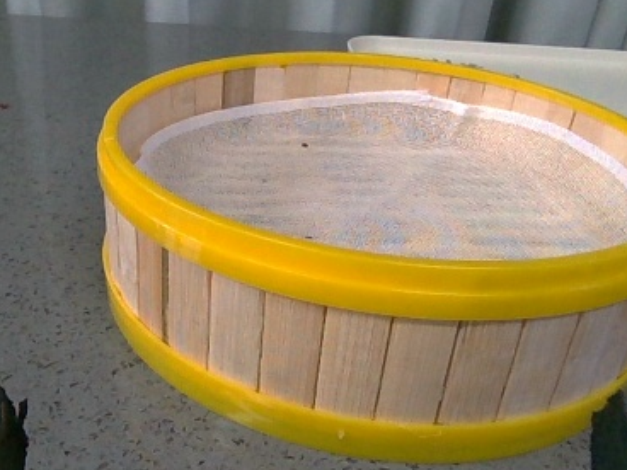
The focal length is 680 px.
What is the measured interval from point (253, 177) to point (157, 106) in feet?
0.173

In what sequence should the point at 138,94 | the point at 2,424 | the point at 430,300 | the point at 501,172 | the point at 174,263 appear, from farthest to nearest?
the point at 501,172
the point at 138,94
the point at 174,263
the point at 430,300
the point at 2,424

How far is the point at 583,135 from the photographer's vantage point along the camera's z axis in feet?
1.060

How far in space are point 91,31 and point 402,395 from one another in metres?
0.600

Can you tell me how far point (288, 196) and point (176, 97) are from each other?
0.234 ft

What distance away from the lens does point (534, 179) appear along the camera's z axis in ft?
1.089

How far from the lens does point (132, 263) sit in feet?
0.723

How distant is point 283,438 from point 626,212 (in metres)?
0.167

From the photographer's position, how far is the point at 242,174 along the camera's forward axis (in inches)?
12.33

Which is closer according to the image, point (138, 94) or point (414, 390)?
point (414, 390)

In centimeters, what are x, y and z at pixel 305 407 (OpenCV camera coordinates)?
(-0.2, 5.1, 19.9)

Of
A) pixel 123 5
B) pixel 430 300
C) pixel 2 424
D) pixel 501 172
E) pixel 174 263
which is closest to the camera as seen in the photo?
pixel 2 424

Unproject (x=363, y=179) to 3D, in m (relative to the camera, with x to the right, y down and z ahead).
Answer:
(0.022, -0.025, 0.321)

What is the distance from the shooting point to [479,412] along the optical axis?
0.199 m

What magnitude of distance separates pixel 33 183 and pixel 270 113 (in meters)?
0.131

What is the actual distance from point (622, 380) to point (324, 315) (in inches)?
4.38

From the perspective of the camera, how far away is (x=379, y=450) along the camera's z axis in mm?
202

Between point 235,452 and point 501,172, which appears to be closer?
point 235,452

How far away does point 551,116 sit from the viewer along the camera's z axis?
13.33 inches

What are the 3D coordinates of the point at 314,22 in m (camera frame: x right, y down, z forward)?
(-0.001, -0.224, 0.745)

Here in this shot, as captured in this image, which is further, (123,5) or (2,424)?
(123,5)

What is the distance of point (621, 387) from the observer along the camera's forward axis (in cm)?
23.2

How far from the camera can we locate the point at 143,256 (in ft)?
0.692
